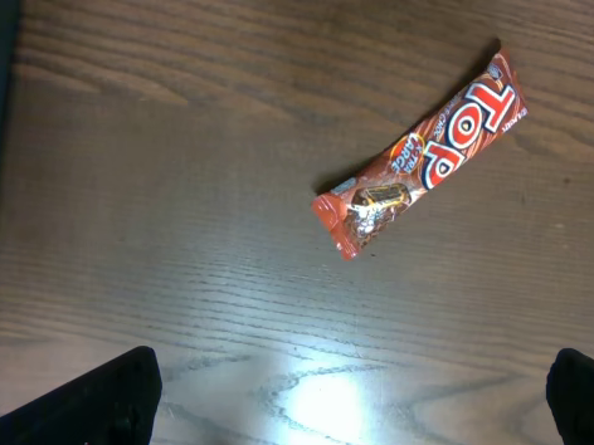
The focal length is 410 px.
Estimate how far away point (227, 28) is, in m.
0.280
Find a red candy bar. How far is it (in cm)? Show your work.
Pixel: (366, 201)
Opposite edges: (330, 231), (517, 81)
Size in the image = √((517 - 330)² + (231 - 81)²) = 240 px
Real size ≈ 16.9 cm
Depth = focal length · real size / size in the image = 410 · 16.9 / 240 = 28.9 cm
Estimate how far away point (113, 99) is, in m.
0.279
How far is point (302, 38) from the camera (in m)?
0.286
